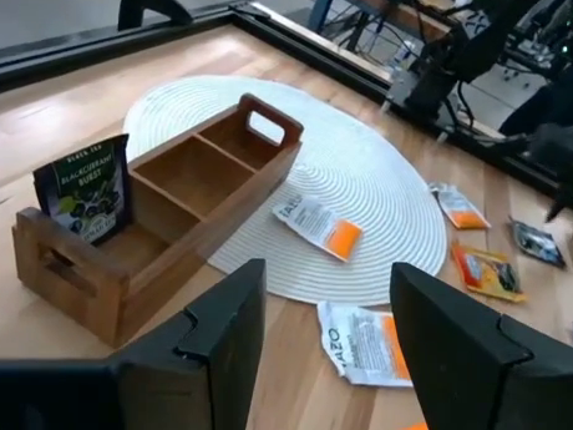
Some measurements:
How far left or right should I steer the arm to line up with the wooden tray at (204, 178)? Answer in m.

0.093 meters left

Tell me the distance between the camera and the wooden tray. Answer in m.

0.347 meters

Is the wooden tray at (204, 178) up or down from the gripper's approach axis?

down

